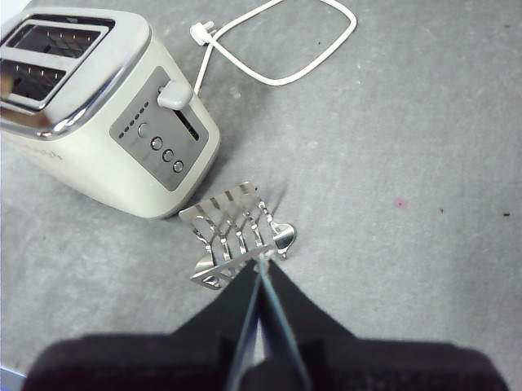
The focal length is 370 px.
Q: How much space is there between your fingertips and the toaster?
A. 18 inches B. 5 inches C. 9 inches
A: C
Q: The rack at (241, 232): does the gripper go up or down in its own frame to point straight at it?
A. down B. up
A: A
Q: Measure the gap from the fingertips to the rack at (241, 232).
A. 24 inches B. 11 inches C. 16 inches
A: B
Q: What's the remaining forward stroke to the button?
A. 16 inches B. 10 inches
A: B
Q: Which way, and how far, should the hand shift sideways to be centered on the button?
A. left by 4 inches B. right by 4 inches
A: A
